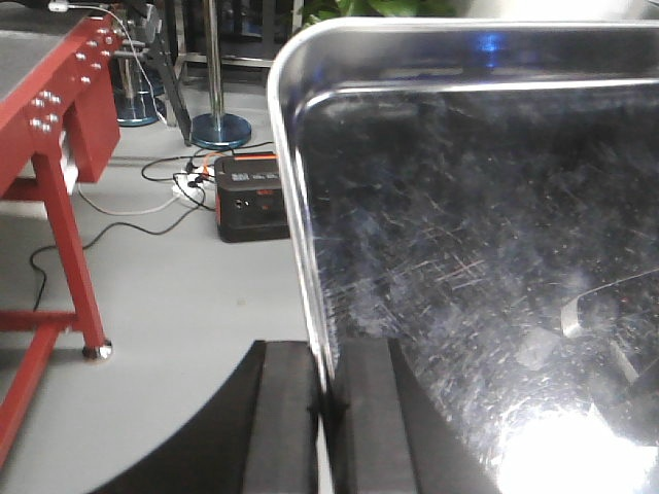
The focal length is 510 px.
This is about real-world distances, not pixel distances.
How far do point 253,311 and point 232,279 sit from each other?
0.142 metres

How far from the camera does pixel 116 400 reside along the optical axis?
1109 millimetres

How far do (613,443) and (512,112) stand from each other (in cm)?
12.5

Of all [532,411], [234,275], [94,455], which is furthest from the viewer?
[234,275]

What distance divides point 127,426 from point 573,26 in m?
1.112

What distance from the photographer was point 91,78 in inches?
39.30

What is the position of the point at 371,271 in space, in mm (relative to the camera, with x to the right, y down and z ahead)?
(16, 14, 145)

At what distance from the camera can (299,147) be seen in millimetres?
173

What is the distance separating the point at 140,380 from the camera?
3.727 ft

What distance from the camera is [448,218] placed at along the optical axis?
156mm

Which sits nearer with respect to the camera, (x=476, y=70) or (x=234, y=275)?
(x=476, y=70)

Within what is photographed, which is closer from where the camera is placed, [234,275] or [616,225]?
[616,225]

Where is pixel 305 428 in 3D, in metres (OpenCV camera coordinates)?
(-0.002, 0.035, 0.088)

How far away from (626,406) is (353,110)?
0.457ft

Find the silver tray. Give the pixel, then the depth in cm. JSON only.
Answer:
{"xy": [474, 238], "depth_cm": 15.5}

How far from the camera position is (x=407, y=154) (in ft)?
0.538

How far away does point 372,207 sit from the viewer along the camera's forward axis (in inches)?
6.08

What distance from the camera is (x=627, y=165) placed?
0.210 meters
